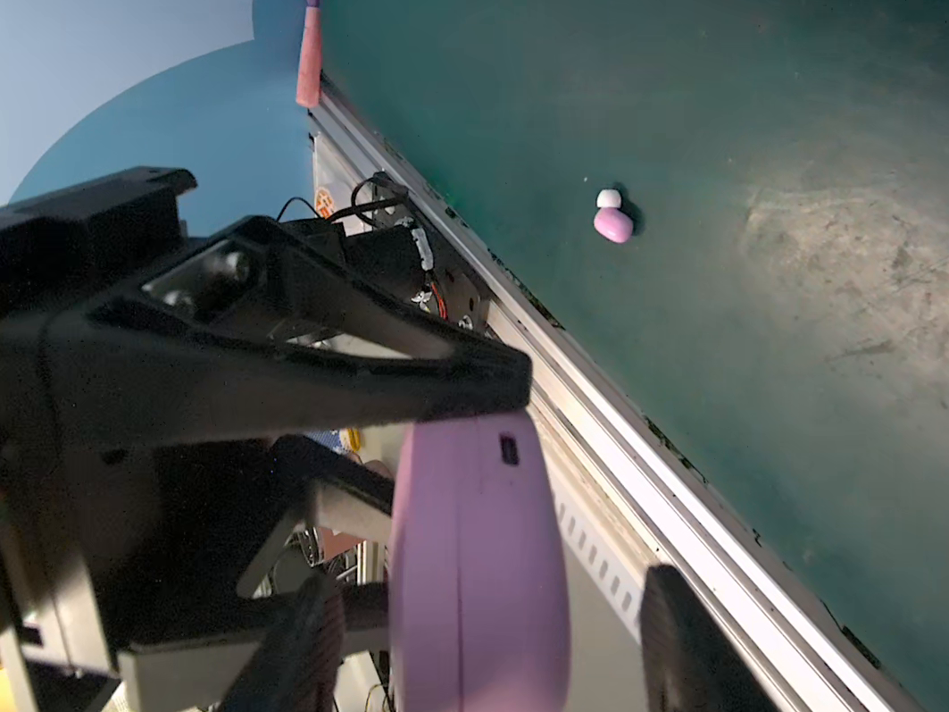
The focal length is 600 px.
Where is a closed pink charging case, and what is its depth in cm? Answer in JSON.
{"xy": [477, 594], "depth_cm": 9.4}
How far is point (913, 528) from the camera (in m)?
0.223
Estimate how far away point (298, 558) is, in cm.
78.3
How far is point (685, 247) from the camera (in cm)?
28.6
